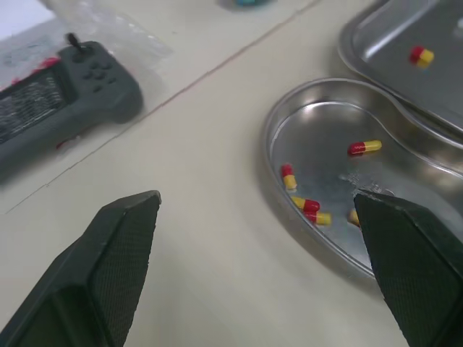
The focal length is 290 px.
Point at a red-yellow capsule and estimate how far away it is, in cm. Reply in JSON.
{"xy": [357, 148], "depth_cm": 20.7}
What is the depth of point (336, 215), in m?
0.189
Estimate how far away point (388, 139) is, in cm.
20.9
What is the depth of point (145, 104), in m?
0.266
